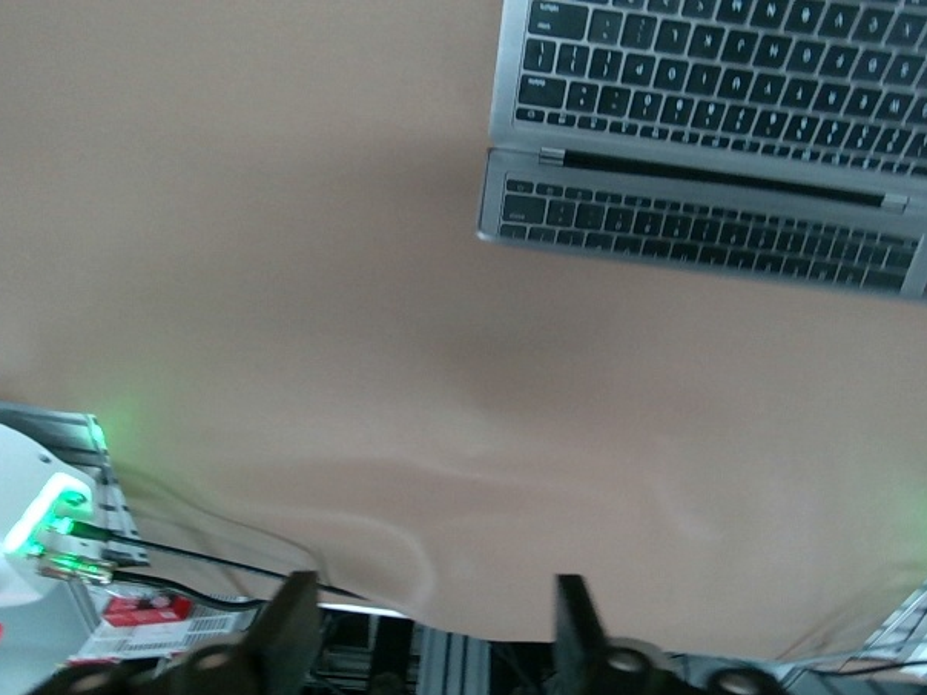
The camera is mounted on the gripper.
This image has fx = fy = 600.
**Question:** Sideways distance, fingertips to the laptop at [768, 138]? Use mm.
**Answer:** right: 187 mm

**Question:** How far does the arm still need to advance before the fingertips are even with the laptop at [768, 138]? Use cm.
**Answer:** 20.9 cm

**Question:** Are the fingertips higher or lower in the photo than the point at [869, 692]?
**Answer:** higher

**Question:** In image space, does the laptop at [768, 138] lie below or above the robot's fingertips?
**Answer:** above

